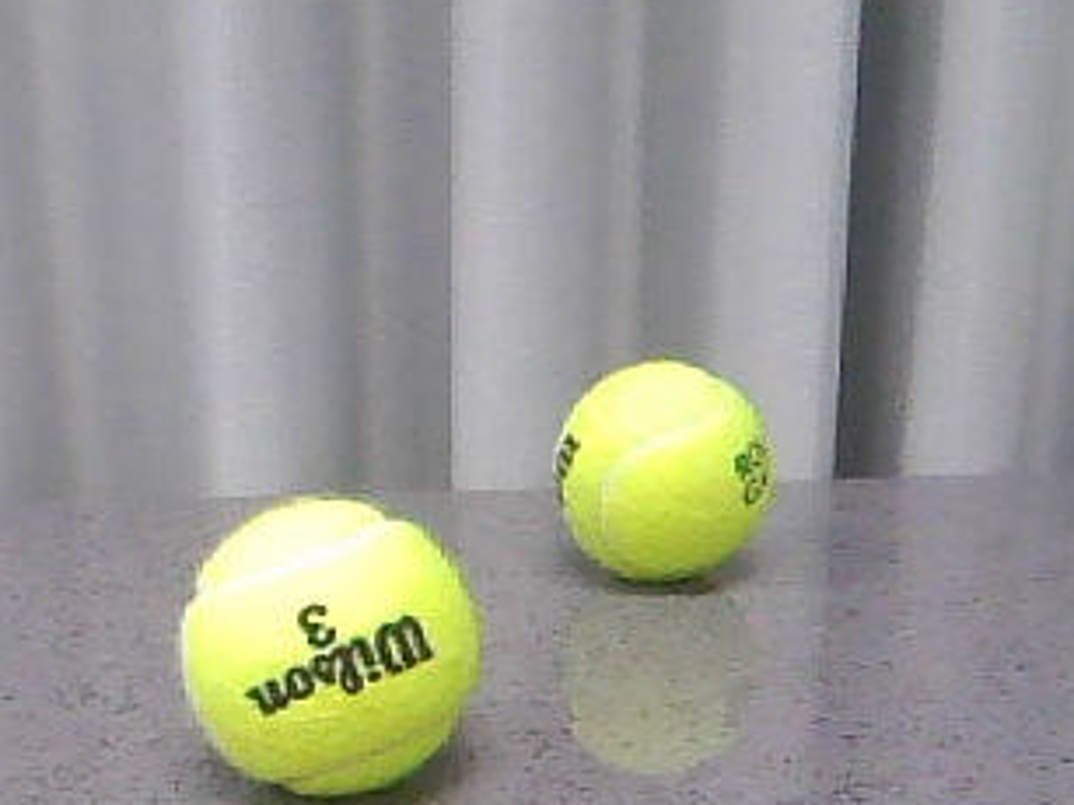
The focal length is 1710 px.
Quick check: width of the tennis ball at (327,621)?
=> 64 mm.
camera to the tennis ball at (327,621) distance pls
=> 366 mm.
